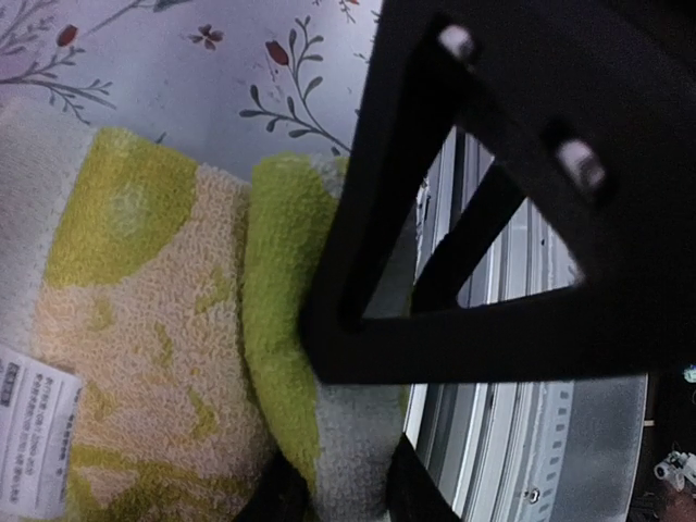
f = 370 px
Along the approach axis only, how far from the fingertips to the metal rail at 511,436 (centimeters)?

4.5 centimeters from the fingertips.

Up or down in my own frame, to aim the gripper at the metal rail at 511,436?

Shift down.

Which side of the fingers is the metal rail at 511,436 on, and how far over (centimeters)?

Just about 8.6 centimeters right.

